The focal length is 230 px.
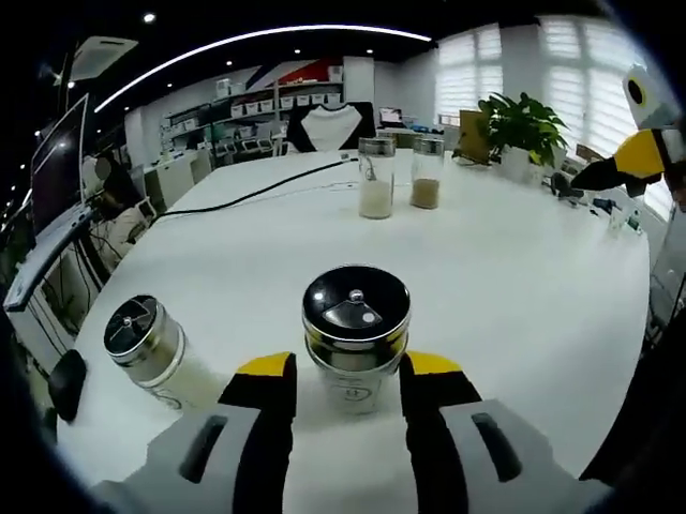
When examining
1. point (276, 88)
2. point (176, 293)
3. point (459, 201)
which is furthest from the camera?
point (276, 88)

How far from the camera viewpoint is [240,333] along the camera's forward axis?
0.169 meters

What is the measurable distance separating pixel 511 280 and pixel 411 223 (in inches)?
6.74

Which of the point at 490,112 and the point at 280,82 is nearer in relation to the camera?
the point at 490,112

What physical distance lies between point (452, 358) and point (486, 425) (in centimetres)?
10.9

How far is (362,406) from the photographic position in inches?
4.17

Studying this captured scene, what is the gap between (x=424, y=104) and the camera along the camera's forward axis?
3511 millimetres

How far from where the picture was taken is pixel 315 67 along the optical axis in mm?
3527

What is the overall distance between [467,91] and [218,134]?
3838mm

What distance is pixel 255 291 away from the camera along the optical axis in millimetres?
213

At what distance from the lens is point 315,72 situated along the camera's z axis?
3576mm

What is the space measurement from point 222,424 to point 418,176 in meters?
0.398

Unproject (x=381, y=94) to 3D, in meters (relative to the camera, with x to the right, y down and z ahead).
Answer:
(0.668, -3.504, 3.990)

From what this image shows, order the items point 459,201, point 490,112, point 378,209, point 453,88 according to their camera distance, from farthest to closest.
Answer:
point 453,88, point 490,112, point 459,201, point 378,209

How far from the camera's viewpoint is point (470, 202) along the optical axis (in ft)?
1.361

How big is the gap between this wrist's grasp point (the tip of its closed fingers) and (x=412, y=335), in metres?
0.070

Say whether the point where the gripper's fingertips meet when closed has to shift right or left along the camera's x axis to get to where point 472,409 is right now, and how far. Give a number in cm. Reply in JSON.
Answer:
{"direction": "right", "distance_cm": 4.3}

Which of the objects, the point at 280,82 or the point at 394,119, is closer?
the point at 394,119

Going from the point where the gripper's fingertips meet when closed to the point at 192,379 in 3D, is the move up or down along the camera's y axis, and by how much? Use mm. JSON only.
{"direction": "down", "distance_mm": 20}

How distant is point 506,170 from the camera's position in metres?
0.678

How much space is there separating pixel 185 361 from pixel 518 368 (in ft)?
0.752

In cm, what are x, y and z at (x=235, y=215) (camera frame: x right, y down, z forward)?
(-21.3, -7.3, 37.6)

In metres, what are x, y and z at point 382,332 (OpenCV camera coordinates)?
(0.011, 0.028, 0.077)

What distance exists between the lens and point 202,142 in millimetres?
3717

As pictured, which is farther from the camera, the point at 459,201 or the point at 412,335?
the point at 459,201

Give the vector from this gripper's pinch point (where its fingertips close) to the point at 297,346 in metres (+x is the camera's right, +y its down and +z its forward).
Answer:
(-0.039, 0.020, 0.038)

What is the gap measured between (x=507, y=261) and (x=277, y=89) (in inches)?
197.05
